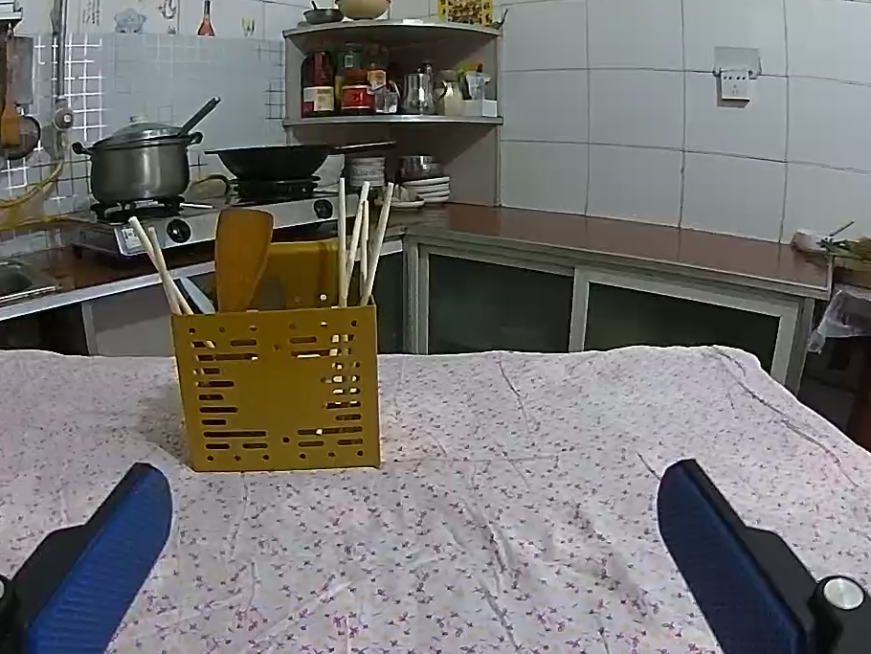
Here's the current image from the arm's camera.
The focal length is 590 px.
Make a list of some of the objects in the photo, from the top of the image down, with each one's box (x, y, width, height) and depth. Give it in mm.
- metal kettle: [400, 63, 46, 52], 1878 mm
- silver cooking pot: [73, 99, 147, 105], 1199 mm
- black frying pan: [216, 145, 118, 36], 1526 mm
- gas stove: [68, 192, 269, 67], 1138 mm
- wooden spatula: [214, 208, 59, 103], 461 mm
- yellow utensil holder: [171, 305, 209, 166], 430 mm

